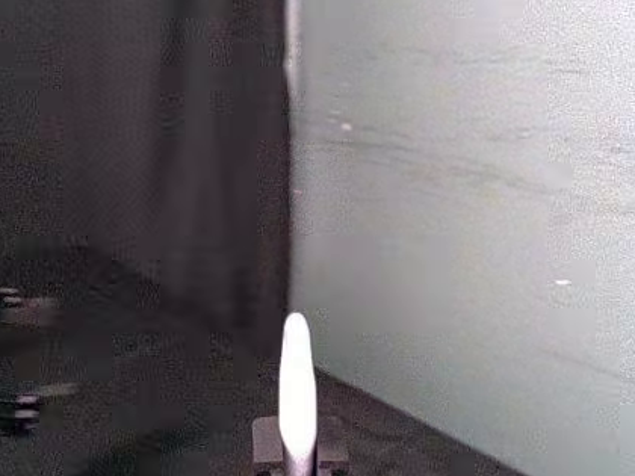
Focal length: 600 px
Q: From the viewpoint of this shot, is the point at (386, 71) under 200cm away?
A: Yes.
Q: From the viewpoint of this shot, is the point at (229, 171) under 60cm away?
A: No.
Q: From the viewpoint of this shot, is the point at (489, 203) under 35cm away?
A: No.
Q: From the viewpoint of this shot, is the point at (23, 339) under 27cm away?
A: No.
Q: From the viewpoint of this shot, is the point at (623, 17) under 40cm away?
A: No.
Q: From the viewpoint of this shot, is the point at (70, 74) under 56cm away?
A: No.
